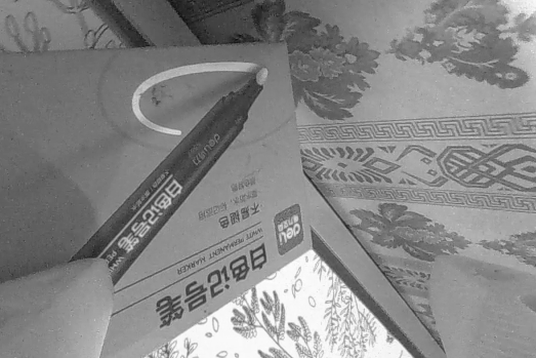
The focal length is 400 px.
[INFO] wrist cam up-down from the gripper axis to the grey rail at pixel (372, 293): down: 15 cm
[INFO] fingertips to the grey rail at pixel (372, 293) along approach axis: 12 cm
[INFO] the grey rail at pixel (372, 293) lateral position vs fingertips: right: 7 cm
